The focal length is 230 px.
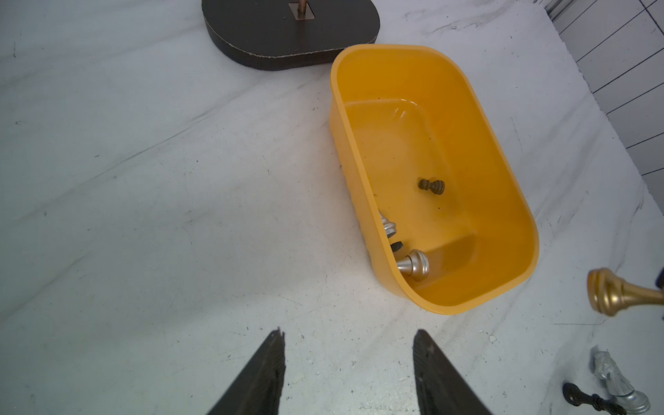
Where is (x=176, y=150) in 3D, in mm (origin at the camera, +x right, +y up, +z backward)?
(-149, 48, -210)

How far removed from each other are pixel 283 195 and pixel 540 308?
1.055 feet

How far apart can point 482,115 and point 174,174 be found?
306mm

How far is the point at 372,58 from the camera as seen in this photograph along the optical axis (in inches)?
9.39

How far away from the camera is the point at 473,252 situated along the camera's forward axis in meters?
0.27

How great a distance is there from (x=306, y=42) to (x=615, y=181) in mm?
547

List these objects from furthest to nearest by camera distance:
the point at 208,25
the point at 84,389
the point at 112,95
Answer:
the point at 208,25
the point at 112,95
the point at 84,389

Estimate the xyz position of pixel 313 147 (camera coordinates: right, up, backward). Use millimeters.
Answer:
(-29, 61, -251)

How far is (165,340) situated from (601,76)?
2.736 feet

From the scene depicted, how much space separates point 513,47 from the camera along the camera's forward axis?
428 mm

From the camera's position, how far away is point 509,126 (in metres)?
0.36

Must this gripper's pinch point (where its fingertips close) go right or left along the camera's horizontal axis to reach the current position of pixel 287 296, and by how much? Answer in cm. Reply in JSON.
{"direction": "left", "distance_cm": 4.6}

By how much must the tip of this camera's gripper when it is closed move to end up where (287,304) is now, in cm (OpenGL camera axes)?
(-4.6, -2.8, -10.6)

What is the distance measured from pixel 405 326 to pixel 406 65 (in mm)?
260

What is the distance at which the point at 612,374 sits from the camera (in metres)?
0.26

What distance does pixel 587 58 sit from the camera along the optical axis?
507 mm

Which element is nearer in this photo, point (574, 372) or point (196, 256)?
point (196, 256)

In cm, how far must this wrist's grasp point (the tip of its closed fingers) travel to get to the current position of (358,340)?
13.0

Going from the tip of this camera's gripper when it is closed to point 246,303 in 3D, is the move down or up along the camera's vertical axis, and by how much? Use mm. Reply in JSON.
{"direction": "down", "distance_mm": 24}

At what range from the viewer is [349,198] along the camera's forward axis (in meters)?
0.25

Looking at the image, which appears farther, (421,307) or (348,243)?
(348,243)

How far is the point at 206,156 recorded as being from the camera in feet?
0.71

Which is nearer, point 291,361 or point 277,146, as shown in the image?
point 291,361

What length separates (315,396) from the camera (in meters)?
0.19

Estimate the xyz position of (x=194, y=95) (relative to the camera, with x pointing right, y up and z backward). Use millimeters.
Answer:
(-145, 103, -230)

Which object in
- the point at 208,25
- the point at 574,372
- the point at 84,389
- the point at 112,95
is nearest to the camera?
the point at 84,389

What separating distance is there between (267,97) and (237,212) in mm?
124
